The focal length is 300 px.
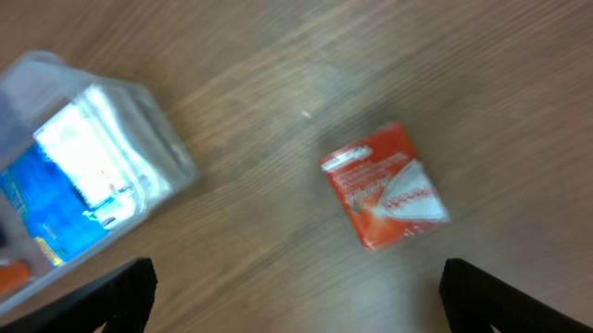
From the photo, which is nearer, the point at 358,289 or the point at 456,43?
the point at 456,43

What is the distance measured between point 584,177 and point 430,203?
0.419 ft

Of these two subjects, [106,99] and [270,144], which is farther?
[270,144]

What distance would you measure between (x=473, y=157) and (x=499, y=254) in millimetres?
91

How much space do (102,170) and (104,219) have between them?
0.167ft

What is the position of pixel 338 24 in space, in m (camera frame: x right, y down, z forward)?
(0.037, -0.118, 0.250)

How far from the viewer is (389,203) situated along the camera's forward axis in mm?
240

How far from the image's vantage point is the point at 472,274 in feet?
0.259

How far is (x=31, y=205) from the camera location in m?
0.295

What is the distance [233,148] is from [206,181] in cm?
4.6

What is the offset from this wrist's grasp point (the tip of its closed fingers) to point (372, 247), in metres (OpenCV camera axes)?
(0.065, 0.033, 0.152)

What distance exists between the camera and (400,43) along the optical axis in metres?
0.244

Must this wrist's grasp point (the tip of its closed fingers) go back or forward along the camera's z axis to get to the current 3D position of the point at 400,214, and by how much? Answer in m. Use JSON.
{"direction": "forward", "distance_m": 0.145}

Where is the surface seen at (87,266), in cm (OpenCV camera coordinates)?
(-23.9, 11.8, 34.6)

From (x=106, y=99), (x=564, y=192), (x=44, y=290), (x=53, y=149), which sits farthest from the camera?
(x=44, y=290)

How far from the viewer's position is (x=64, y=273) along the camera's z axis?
35.4 centimetres

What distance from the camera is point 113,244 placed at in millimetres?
333

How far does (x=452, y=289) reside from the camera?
0.088 meters

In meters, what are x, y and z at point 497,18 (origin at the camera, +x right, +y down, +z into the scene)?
(0.157, -0.113, 0.229)

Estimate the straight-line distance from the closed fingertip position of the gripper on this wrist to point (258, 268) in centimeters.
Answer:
22.6

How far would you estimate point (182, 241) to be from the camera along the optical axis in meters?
0.316

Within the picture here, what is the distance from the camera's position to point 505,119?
0.791 ft

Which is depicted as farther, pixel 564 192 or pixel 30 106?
pixel 30 106

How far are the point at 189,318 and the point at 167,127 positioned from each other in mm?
213

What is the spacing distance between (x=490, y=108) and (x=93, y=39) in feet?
1.207

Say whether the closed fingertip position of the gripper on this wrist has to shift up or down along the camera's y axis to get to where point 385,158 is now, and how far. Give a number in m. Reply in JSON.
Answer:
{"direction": "up", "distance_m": 0.040}

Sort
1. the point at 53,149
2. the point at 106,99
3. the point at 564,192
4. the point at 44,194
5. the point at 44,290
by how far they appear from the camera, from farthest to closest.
1. the point at 44,290
2. the point at 44,194
3. the point at 53,149
4. the point at 564,192
5. the point at 106,99
